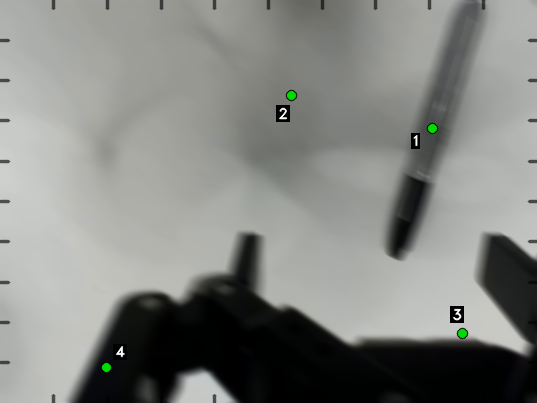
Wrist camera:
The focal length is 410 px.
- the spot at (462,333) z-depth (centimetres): 26.6
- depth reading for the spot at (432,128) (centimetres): 21.3
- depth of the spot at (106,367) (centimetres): 8.7
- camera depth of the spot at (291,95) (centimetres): 21.5
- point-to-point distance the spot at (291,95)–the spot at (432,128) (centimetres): 7.7
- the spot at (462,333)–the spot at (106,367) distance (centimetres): 24.8
